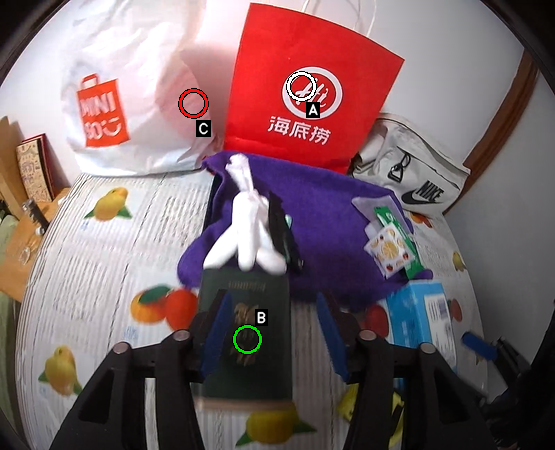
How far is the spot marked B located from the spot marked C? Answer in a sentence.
The spot marked C lies at a distance from the spot marked B of about 11.3 in.
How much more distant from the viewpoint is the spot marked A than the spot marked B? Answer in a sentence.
The depth of the spot marked A exceeds that of the spot marked B by 3.5 in.
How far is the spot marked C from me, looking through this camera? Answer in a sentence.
In camera coordinates, the spot marked C has a depth of 9.0 in.
